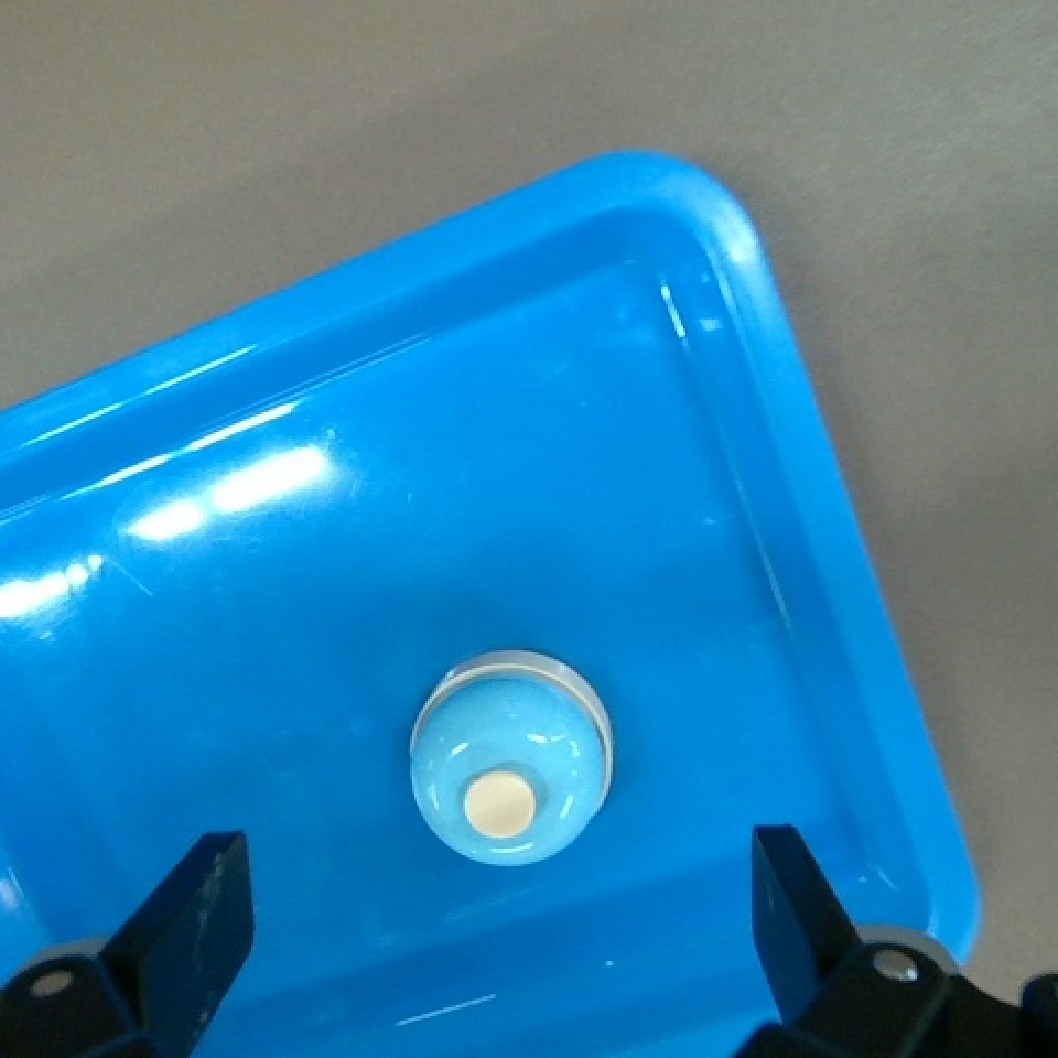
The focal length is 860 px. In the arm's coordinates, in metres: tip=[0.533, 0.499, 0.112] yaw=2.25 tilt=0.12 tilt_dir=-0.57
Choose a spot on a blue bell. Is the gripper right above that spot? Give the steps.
Blue bell: pixel (512, 757)
Spot straight below the gripper: (552, 685)
Offset right in the image ≈ -0.010 m
Offset up in the image ≈ -0.017 m
Image right, in the arm's axes = (cos(yaw), sin(yaw)) = (cos(2.25), sin(2.25)) = (-0.628, 0.778)
Image up, in the arm's axes = (-sin(yaw), cos(yaw)) = (-0.778, -0.628)
Move = offset right * image right + offset up * image up = -0.010 * (-0.628, 0.778) + (-0.017) * (-0.778, -0.628) = (0.020, 0.003) m
Target = tip + move = (0.533, 0.499) + (0.020, 0.003) = (0.553, 0.502) m
Length of the move = sqrt(0.020^2 + 0.003^2) = 0.02022 m
Lined up (within 0.02 m)? 0.02022 >= 0.02, so no
